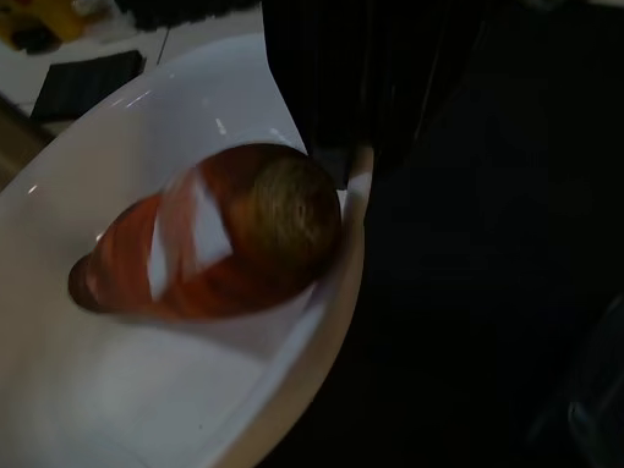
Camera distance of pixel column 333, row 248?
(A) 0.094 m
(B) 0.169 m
A

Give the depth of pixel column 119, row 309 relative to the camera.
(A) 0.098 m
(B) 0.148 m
B

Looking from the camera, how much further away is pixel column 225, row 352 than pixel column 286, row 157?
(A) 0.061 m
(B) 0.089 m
A

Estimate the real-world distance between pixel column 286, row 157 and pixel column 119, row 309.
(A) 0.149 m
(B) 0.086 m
B

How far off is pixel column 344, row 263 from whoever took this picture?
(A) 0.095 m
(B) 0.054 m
A

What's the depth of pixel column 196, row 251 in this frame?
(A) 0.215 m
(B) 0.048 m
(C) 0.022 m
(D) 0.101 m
D

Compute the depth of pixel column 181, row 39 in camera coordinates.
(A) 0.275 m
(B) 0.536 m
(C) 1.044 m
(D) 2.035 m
B

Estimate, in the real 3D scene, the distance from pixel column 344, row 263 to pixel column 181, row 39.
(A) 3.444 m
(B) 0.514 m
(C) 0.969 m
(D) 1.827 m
B

